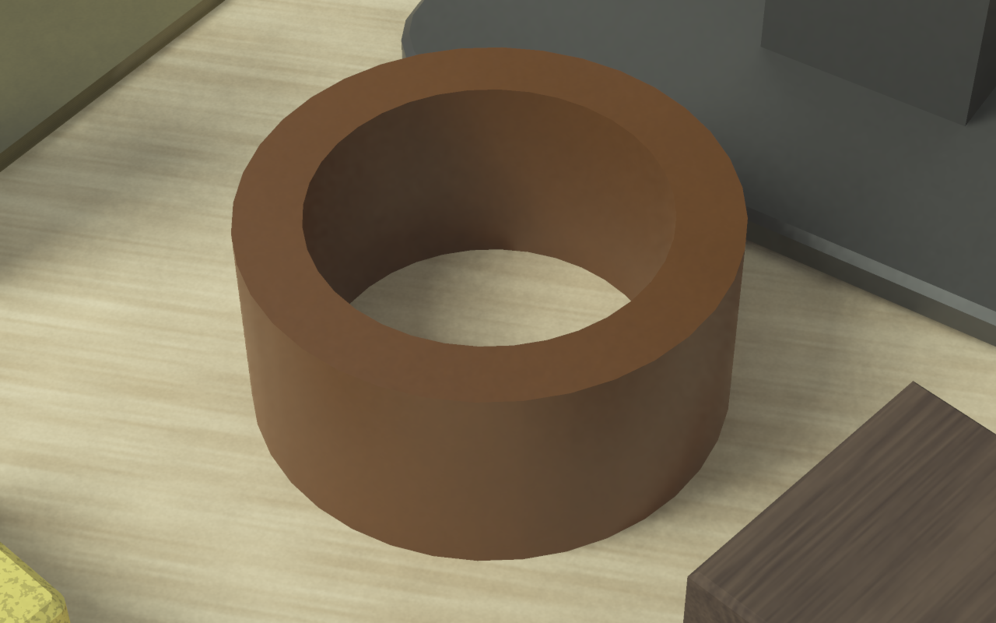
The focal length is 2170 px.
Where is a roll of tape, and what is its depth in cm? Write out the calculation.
Pixel: (491, 411)
Edge pixels: (238, 282), (736, 325)
Span in the image = √((736 − 238)² + (325 − 282)²) = 500 px
True span ≈ 10.0 cm
Depth = focal length × true span / span in the image = 2170 × 10.0 / 500 = 43.4 cm
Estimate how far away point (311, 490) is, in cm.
44.7
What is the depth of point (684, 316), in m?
0.420
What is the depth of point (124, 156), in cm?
52.6
